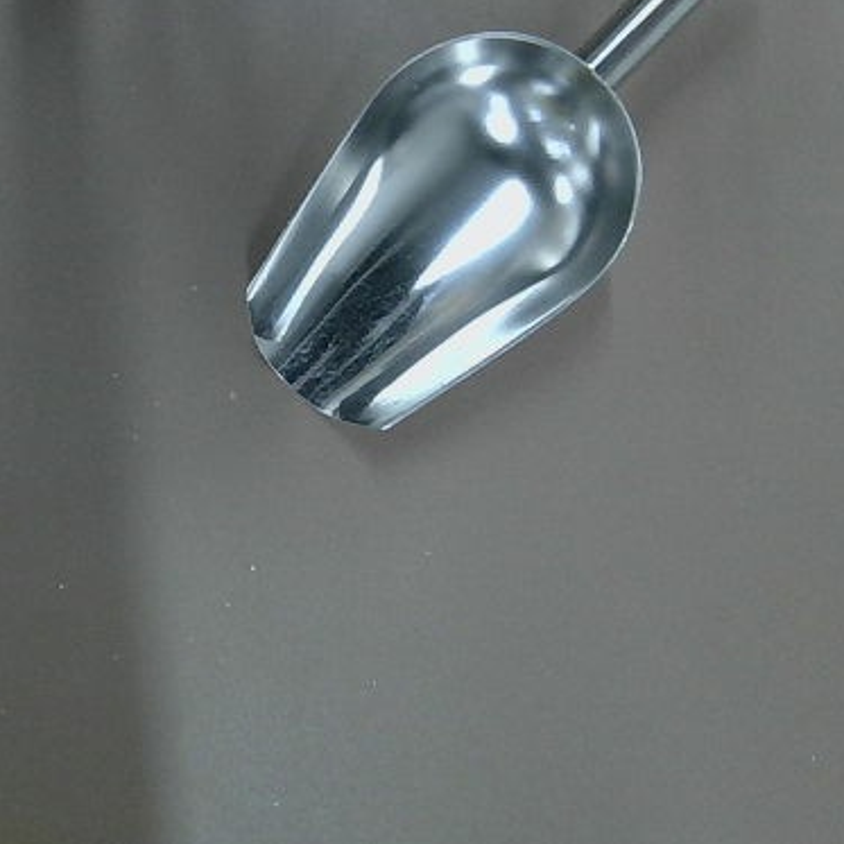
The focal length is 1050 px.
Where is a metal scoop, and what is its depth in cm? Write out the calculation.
Position in the image: (471, 207)
Edge pixels: (462, 37), (635, 209)
Size in the image = sqrt((635 - 462)**2 + (209 - 37)**2) = 244 px
Real size ~ 8.1 cm
Distance from the camera = focal length * real size / size in the image = 1050 * 8.1 / 244 = 34.9 cm
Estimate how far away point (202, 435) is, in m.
0.38
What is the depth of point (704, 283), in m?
0.39
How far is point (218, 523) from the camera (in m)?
0.38
